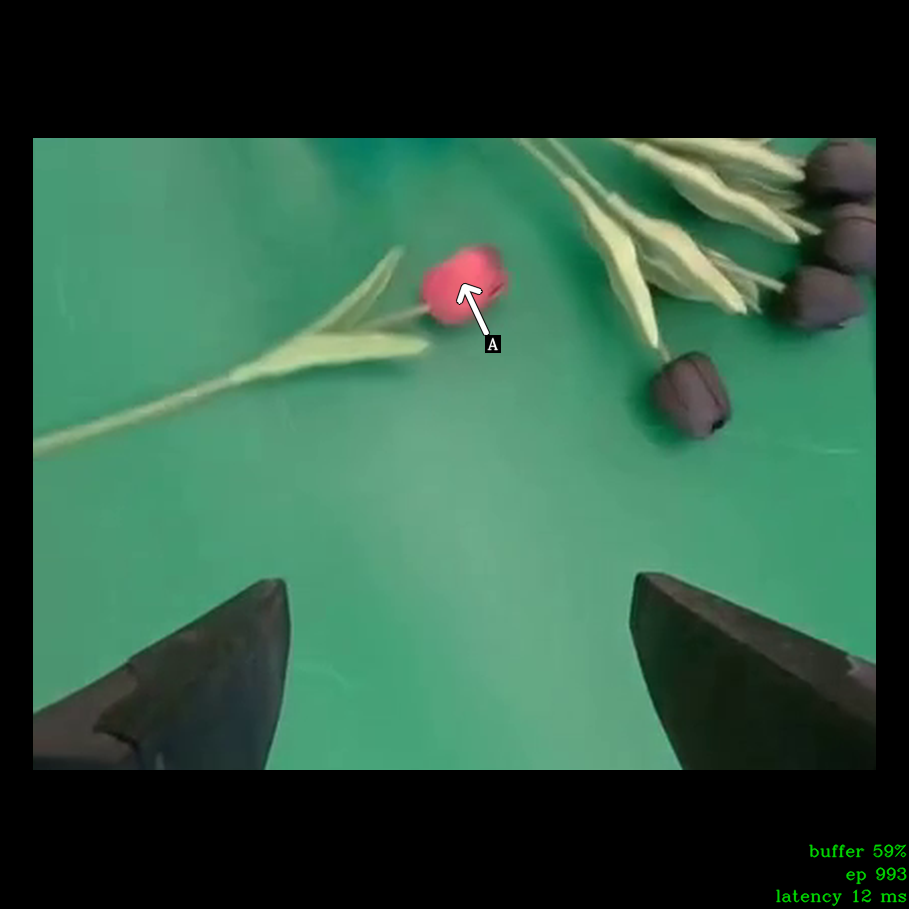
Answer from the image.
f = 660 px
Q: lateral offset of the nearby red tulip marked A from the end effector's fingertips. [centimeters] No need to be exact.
3 cm right

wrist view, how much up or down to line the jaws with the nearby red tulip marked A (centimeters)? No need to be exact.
4 cm up

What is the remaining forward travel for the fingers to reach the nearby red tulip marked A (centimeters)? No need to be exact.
around 26 cm

